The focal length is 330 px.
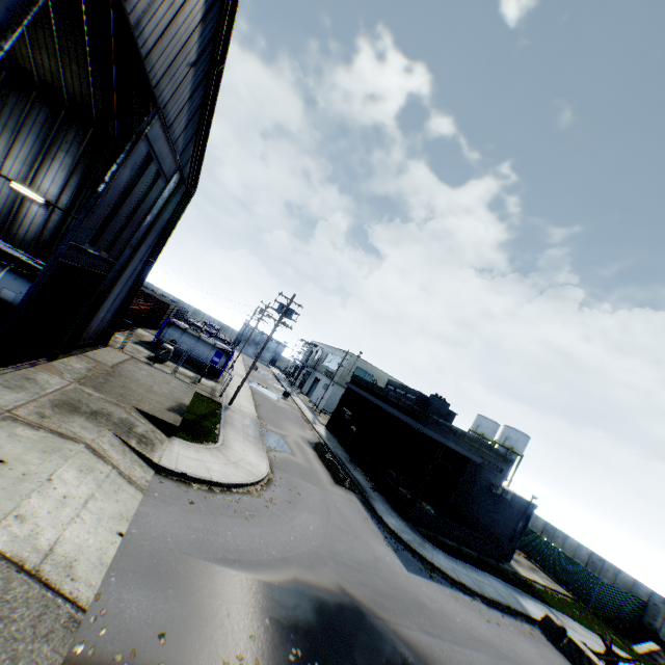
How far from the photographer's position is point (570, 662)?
15531 millimetres

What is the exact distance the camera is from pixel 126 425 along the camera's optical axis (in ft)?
42.0

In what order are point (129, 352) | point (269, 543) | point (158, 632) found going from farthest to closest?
1. point (129, 352)
2. point (269, 543)
3. point (158, 632)

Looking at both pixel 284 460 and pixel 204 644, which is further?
pixel 284 460

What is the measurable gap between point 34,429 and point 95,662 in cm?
649

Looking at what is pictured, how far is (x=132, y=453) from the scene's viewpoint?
1175 centimetres

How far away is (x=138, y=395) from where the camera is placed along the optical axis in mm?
16078

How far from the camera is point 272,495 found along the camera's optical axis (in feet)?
50.4

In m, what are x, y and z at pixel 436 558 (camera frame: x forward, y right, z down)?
(18.33, 5.76, 12.46)

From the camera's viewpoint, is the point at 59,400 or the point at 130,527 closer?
the point at 130,527

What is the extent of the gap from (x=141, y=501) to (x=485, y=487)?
77.8 feet

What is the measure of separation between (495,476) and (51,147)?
35245 millimetres

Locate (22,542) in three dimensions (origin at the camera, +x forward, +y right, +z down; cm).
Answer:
(636, -594, 403)

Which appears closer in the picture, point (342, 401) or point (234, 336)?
point (342, 401)

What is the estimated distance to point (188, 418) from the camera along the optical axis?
18.4 m

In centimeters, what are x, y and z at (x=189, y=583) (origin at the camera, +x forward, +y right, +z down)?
(825, -354, 623)

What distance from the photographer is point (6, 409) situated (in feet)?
31.6

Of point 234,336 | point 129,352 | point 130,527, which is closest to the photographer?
point 130,527

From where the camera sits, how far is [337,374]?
4653cm

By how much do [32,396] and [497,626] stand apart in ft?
68.9

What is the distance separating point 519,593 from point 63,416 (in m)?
25.7

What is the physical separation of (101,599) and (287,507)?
8988 millimetres

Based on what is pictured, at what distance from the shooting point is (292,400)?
46812mm
